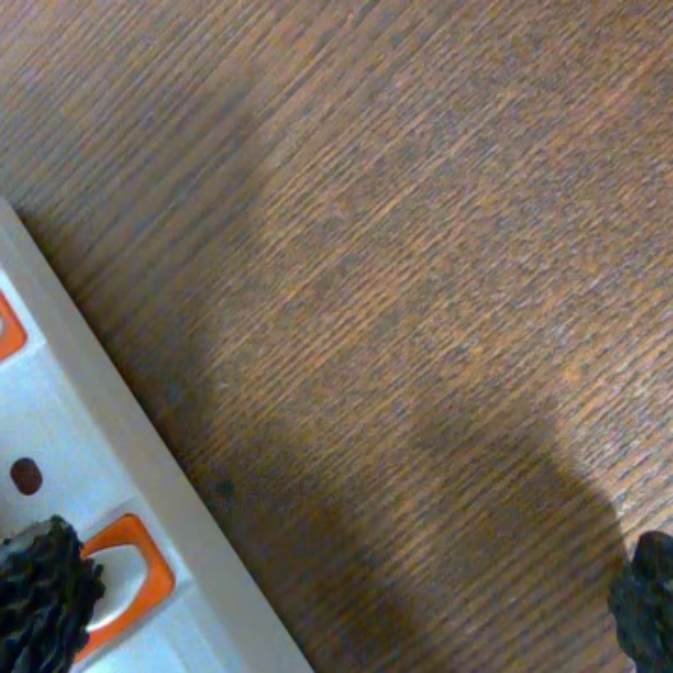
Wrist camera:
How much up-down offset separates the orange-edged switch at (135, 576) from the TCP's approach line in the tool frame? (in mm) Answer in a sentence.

I'd say 7 mm down.

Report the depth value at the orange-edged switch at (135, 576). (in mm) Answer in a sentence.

That's 100 mm.

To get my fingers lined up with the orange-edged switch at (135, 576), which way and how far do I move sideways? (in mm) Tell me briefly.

Around 37 mm left.

